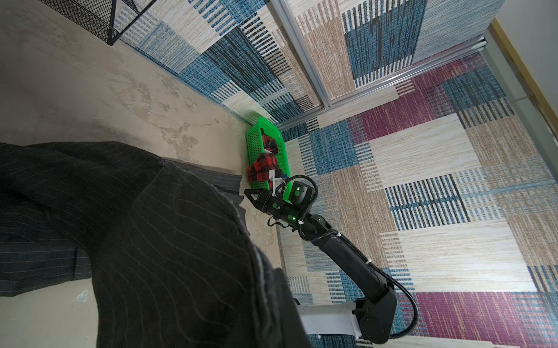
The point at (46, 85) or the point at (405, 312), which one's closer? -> the point at (46, 85)
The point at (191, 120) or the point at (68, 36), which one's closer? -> the point at (68, 36)
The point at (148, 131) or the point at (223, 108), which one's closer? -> the point at (148, 131)
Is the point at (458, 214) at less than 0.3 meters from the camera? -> no
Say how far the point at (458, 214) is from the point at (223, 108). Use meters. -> about 0.944 meters
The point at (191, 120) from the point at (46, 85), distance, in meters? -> about 0.326 meters
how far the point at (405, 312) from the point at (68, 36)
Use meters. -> about 1.220 meters
